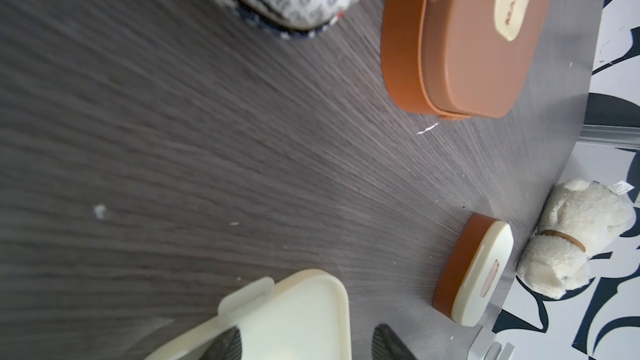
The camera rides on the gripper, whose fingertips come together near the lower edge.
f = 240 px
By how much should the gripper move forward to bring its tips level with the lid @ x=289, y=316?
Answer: 0.7in ahead.
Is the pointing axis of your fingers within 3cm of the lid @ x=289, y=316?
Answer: yes
